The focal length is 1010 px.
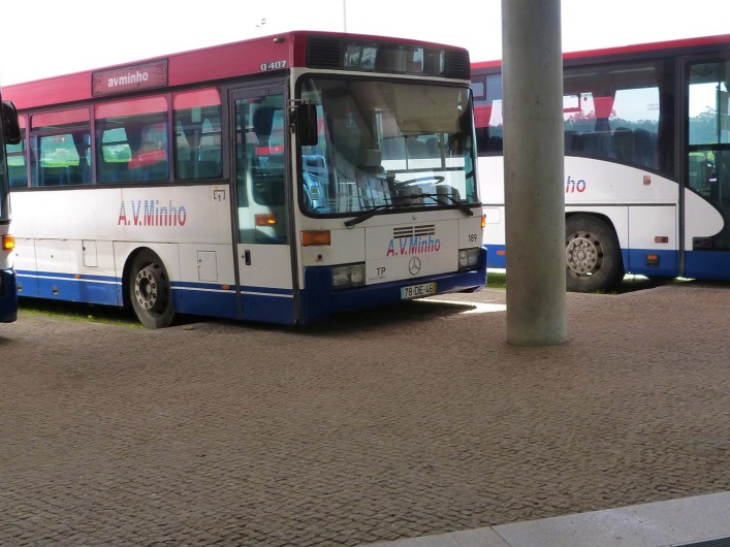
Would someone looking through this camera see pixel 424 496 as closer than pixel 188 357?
Yes

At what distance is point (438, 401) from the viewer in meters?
7.32

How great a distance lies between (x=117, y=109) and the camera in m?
12.2

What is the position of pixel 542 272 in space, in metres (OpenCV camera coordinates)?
(1.65, 0.00, 9.31)

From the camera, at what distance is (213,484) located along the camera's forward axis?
5.56 metres

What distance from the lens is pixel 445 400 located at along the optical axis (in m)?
7.34

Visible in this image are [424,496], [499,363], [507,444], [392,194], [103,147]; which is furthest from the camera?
[103,147]

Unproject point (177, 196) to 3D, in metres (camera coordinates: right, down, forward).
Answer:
(-2.08, -0.85, 11.32)

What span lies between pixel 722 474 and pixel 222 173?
22.4ft

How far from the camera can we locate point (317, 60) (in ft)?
32.8

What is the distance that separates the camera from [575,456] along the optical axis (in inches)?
227

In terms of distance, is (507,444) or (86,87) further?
(86,87)

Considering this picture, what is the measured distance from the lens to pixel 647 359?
850 centimetres

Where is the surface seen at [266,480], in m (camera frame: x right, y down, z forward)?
(-0.53, 1.13, 5.58)

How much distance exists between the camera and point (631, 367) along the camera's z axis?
8.20 meters

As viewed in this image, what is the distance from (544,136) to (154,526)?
5635 millimetres

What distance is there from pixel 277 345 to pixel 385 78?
9.73ft

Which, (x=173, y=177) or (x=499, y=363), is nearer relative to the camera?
(x=499, y=363)

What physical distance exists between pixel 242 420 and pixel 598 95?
8.49m

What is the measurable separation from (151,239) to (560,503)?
7.70m

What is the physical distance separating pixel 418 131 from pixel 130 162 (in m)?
3.57

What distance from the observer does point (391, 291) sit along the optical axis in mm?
10631

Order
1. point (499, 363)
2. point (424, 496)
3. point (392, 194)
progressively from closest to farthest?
point (424, 496) < point (499, 363) < point (392, 194)
